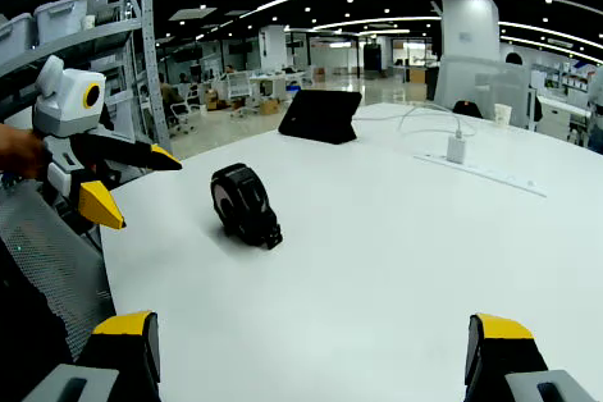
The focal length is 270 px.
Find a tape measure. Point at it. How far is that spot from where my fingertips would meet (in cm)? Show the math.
Where the fingertips would meet: pixel (321, 308), depth: about 12.5 cm
Tape measure: pixel (243, 202), depth: about 29.4 cm
Forward = object depth - fingertip depth = 29.4 - 12.5 = 16.9 cm
Right of the fingertips: about -8.1 cm
Down from the fingertips: about -4.2 cm
Straight-line distance = sqrt(forward^2 + right^2 + down^2) = sqrt(16.9^2 + (-8.1)^2 + (-4.2)^2) = 19.2 cm
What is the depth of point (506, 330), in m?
0.075
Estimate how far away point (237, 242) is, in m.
0.317
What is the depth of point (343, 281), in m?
0.252
